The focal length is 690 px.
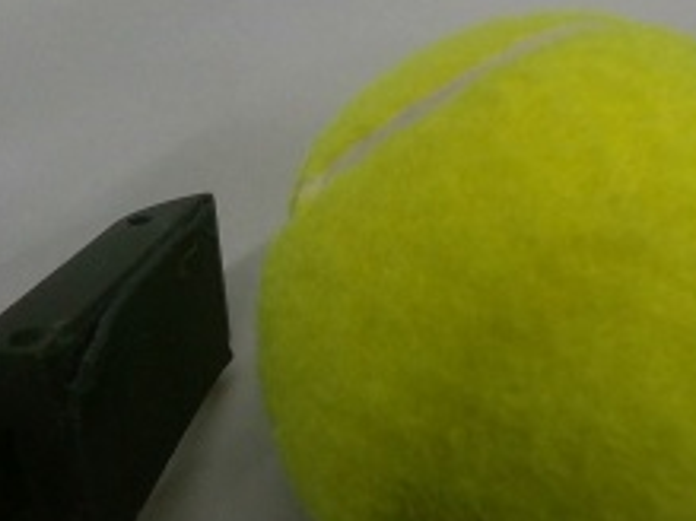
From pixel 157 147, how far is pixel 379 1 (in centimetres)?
5.1

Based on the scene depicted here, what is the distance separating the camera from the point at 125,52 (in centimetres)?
12.6

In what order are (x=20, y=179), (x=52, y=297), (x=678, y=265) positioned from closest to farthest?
(x=678, y=265)
(x=52, y=297)
(x=20, y=179)

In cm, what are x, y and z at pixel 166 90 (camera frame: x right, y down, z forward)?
(-3.1, -3.0, 12.4)

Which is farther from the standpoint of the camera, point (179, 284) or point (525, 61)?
point (179, 284)

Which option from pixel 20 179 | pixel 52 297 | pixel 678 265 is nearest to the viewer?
pixel 678 265

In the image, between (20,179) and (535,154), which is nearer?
(535,154)

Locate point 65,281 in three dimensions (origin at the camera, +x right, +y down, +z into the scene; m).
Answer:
(-0.028, 0.002, 0.075)

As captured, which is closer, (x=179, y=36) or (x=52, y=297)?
(x=52, y=297)

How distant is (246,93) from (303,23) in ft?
0.061

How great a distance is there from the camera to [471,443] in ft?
0.163

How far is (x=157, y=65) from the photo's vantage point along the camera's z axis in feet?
0.412

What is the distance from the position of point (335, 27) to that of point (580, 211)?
9.4 centimetres

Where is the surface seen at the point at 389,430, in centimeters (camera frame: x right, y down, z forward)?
(0.3, 1.3, 5.3)

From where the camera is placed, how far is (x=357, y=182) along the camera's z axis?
0.192ft

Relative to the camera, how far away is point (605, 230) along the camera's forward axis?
0.047m

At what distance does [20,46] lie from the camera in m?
0.126

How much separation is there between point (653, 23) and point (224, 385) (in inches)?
4.30

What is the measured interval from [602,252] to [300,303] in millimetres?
26

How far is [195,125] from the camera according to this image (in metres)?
0.122

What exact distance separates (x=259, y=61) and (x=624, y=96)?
8.8 centimetres

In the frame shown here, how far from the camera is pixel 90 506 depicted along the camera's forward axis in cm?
6.9

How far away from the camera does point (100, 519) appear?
7.0 centimetres
